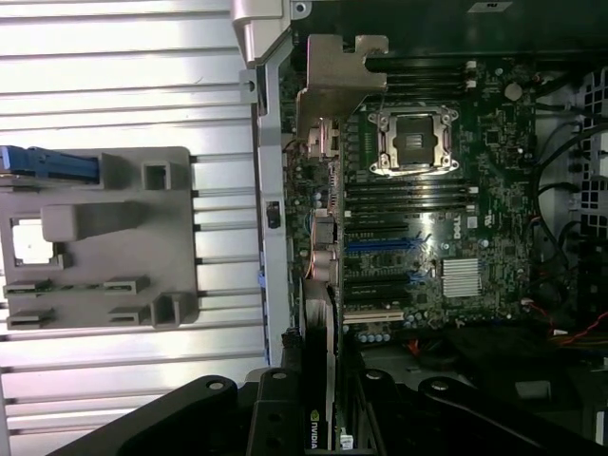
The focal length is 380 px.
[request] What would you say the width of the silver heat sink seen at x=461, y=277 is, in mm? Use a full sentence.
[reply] The span of the silver heat sink seen at x=461, y=277 from edge to edge is 43 mm.
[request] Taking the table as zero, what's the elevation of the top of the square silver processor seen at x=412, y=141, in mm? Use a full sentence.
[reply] Measured up from the table, the highest point of the square silver processor seen at x=412, y=141 is at 19 mm.
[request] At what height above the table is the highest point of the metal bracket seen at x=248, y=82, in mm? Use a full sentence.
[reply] The top of the metal bracket seen at x=248, y=82 is 151 mm above the table.
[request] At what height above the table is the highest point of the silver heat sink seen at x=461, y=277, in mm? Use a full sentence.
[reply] The top of the silver heat sink seen at x=461, y=277 is 16 mm above the table.
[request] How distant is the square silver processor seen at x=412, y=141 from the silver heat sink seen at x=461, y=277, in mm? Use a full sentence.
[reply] From the silver heat sink seen at x=461, y=277 to the square silver processor seen at x=412, y=141 it is 168 mm.
